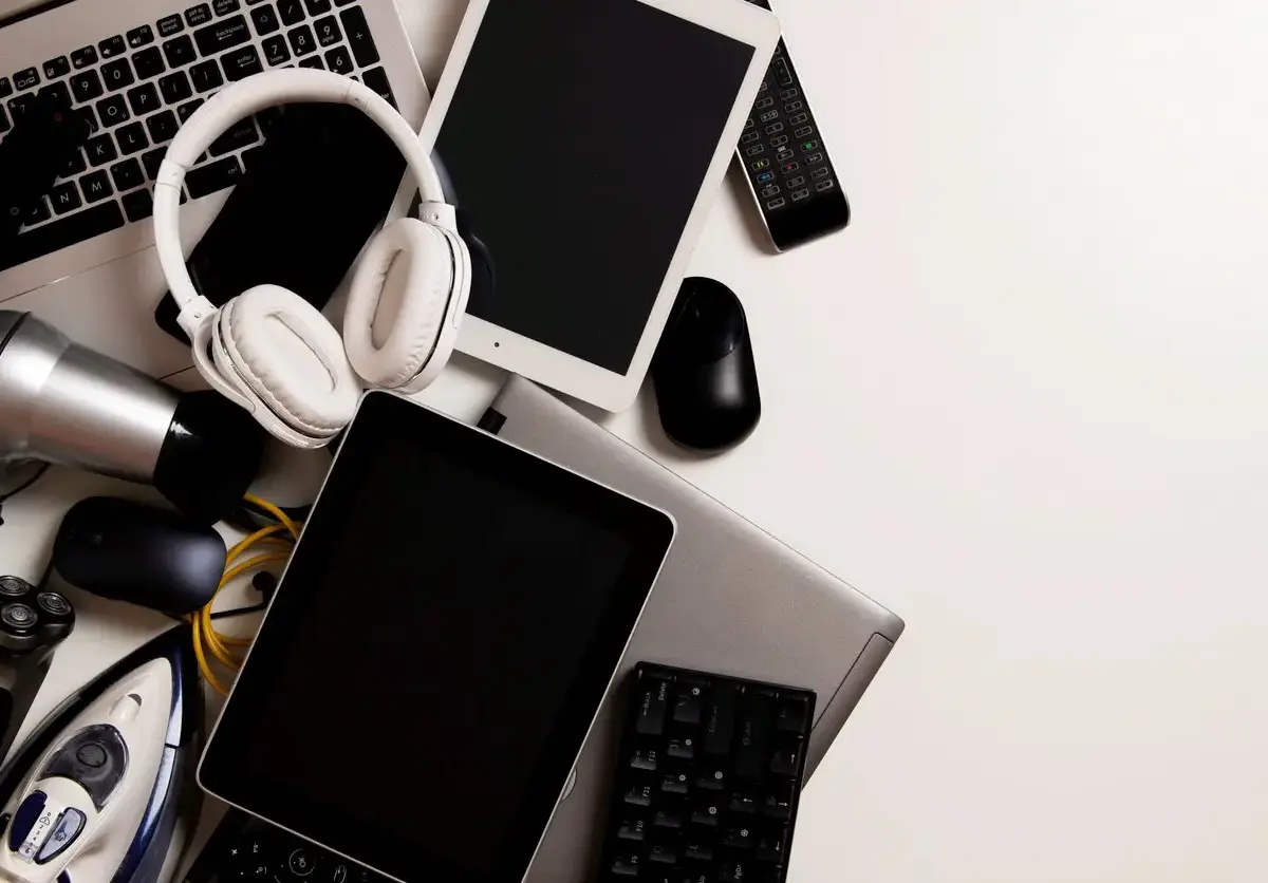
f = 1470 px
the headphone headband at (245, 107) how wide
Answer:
Approximately 14.2 cm.
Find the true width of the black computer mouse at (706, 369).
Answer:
The black computer mouse at (706, 369): about 6.2 cm.
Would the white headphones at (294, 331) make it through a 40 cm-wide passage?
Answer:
Yes
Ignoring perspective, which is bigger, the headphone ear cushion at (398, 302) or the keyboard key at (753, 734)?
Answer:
The headphone ear cushion is bigger in reality.
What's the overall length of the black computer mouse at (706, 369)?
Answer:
That's around 10.5 cm.
